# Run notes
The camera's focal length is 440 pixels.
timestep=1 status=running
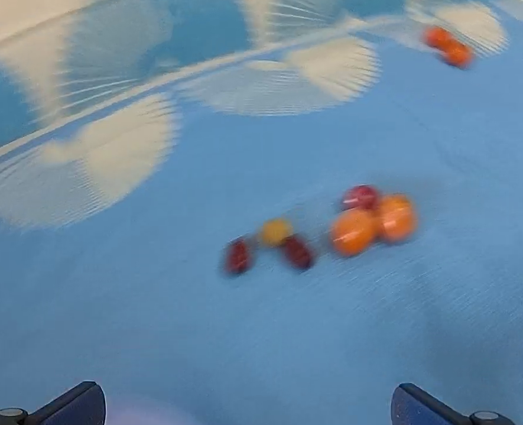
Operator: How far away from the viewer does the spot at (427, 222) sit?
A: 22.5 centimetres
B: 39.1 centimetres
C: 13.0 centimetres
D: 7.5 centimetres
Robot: B: 39.1 centimetres
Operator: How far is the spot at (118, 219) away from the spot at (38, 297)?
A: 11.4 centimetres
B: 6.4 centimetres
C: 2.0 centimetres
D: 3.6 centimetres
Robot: A: 11.4 centimetres
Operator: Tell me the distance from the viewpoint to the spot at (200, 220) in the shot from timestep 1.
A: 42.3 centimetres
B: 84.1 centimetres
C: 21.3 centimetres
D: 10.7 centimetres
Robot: A: 42.3 centimetres
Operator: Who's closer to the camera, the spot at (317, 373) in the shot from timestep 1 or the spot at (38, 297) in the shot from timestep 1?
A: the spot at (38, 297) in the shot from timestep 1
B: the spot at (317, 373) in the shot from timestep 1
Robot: B: the spot at (317, 373) in the shot from timestep 1
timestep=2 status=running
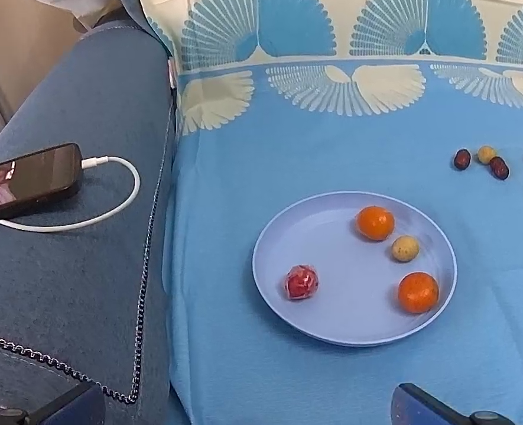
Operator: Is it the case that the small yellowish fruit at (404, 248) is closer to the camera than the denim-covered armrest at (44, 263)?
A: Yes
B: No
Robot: B: No
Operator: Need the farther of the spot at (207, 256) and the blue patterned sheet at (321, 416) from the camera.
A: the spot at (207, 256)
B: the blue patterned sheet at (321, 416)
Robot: A: the spot at (207, 256)
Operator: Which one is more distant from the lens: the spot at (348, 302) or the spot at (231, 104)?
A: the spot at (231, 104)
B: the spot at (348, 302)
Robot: A: the spot at (231, 104)
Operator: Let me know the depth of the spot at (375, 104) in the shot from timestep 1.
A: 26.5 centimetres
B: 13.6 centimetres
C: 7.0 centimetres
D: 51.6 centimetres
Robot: D: 51.6 centimetres
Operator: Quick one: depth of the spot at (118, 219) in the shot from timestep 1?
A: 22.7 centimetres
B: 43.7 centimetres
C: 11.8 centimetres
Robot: B: 43.7 centimetres
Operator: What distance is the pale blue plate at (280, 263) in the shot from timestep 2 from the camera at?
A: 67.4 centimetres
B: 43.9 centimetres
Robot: B: 43.9 centimetres
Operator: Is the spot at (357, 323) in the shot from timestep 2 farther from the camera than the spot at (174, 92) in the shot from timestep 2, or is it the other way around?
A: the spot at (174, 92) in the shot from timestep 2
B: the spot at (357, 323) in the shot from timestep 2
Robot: A: the spot at (174, 92) in the shot from timestep 2
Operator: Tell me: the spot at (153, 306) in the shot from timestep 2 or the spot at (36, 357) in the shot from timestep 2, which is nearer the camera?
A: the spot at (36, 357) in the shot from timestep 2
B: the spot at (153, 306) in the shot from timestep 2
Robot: A: the spot at (36, 357) in the shot from timestep 2
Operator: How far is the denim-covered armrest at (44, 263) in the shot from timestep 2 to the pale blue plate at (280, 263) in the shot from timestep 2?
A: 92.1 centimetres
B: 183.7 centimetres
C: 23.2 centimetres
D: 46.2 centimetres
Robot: C: 23.2 centimetres
